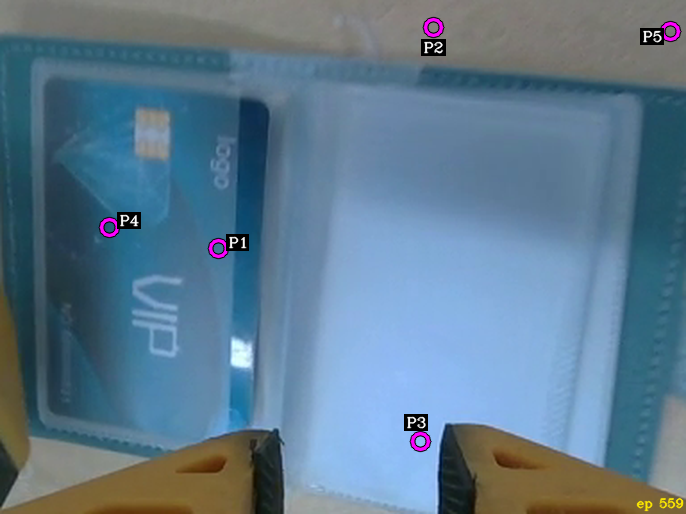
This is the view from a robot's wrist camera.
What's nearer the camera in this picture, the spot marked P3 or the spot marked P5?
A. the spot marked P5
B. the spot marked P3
A
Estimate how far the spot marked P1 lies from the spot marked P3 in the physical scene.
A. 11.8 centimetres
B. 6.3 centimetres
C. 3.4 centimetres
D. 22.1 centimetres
B
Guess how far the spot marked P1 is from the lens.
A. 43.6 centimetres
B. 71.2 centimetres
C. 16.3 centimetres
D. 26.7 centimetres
C
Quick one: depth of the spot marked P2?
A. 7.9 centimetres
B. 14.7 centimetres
B
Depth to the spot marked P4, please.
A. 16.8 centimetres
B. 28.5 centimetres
A
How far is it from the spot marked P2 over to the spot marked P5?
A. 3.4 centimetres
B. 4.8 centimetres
B
